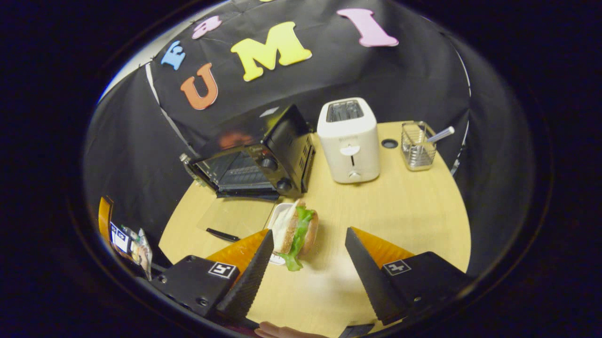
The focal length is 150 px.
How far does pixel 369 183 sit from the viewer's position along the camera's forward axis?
353 mm

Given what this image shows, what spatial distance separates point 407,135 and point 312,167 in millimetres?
304

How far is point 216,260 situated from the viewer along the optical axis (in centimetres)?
7.4

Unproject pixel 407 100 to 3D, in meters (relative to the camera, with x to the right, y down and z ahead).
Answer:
(0.440, -0.340, 0.445)

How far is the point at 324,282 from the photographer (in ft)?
0.665

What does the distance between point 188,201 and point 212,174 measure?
400 mm

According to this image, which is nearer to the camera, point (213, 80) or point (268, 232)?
point (268, 232)

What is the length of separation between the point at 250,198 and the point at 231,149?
21.5 cm

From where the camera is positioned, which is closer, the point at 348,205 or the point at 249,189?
the point at 348,205

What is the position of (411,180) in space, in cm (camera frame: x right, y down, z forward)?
(27.5, 2.4, 30.9)

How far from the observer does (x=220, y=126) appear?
0.766 m

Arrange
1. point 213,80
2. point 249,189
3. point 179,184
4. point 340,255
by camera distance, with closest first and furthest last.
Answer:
point 340,255 < point 249,189 < point 213,80 < point 179,184

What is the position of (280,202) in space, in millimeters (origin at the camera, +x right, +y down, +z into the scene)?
(-58, 91, 394)

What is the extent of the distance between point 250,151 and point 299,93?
1.507ft

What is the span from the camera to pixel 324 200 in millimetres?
365

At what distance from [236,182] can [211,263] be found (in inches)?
17.19

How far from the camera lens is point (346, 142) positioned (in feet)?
0.924

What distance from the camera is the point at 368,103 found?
0.522m

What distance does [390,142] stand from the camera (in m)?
0.445

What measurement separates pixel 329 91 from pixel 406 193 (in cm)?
51.7

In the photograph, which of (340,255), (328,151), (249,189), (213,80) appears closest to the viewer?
(340,255)

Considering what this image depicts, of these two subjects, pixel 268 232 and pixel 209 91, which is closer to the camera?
pixel 268 232

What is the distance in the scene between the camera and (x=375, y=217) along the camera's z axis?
28.0 cm
